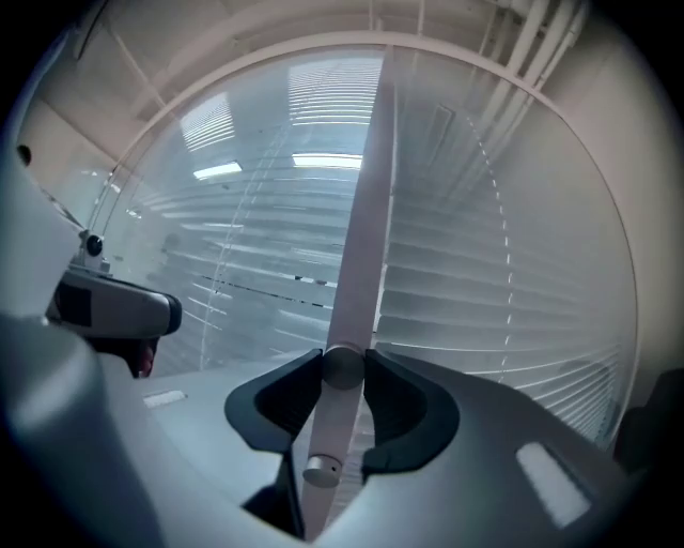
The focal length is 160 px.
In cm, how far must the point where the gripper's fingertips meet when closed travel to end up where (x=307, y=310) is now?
5.6

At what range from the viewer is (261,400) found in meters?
0.05

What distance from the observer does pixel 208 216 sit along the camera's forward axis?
194mm

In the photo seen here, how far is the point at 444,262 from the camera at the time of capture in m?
0.15

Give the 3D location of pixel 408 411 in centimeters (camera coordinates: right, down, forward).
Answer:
(3.0, 6.5, 5.8)

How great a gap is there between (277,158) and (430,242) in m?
0.24

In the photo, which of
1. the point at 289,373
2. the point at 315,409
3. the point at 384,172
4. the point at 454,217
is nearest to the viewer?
the point at 289,373

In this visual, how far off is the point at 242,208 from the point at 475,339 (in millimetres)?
316

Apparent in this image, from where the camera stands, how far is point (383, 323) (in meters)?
0.14

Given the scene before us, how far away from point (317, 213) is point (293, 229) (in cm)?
3.3

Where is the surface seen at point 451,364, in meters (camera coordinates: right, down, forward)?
(0.105, 0.090, 0.127)

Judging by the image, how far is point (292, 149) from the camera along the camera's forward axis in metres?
0.21

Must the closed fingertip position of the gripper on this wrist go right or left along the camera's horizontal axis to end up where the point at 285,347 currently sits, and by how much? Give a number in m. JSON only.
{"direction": "left", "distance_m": 0.050}

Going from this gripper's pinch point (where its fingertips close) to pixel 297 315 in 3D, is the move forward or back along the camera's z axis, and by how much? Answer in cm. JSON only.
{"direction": "forward", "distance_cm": 4.6}

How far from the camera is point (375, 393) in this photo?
0.279ft

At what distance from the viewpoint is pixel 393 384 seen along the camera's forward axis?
2.74 inches

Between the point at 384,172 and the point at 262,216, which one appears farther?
the point at 262,216

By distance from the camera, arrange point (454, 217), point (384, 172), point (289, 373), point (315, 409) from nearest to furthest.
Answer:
point (289, 373) < point (315, 409) < point (384, 172) < point (454, 217)

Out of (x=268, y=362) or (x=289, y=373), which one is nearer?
(x=289, y=373)

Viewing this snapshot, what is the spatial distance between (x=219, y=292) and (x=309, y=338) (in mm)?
123

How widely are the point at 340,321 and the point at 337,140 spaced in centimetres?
24.6

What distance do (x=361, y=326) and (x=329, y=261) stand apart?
0.251 feet

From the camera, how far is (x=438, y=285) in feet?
0.47

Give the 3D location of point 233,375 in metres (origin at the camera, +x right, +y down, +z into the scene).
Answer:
(-0.116, 0.110, 0.134)

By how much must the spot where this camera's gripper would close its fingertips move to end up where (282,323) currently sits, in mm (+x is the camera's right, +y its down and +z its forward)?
(-53, -1, 45)

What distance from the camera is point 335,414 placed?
0.312 ft

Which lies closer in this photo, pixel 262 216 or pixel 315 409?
pixel 315 409
